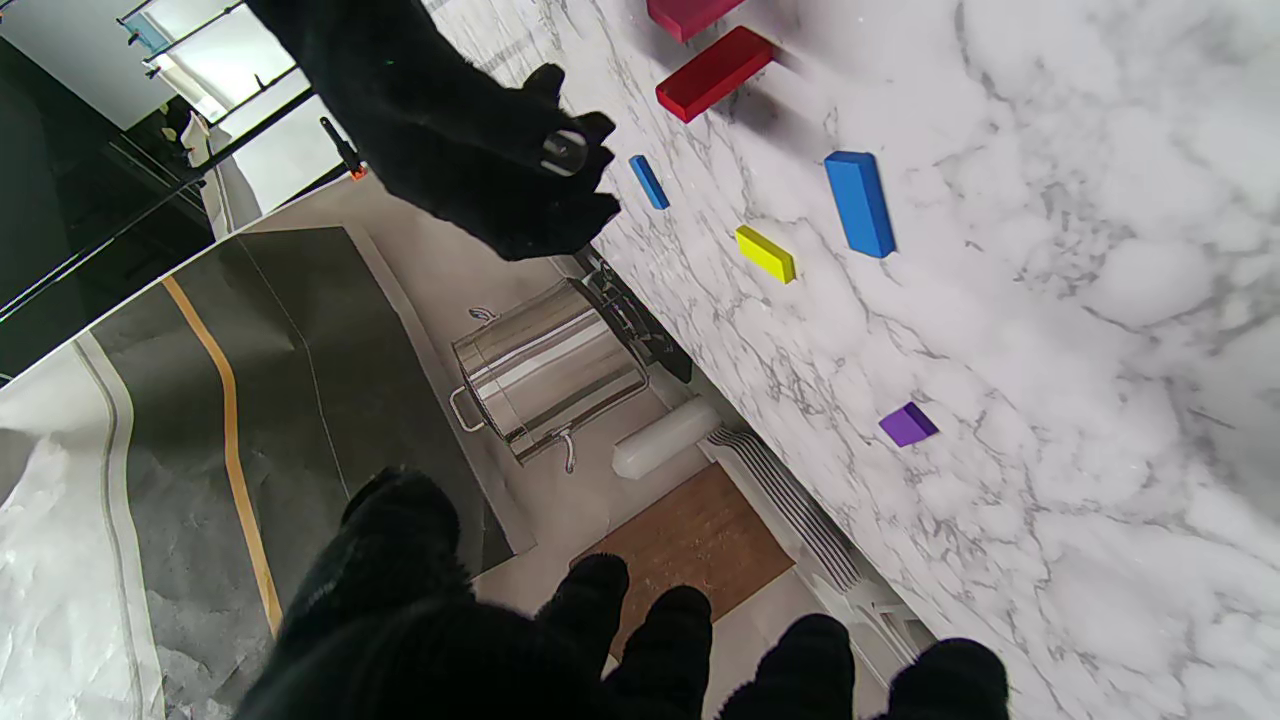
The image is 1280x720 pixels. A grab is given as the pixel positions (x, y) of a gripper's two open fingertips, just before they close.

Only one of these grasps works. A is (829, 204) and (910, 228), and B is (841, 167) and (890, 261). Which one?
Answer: A

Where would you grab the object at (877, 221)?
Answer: [[827, 195], [904, 211]]

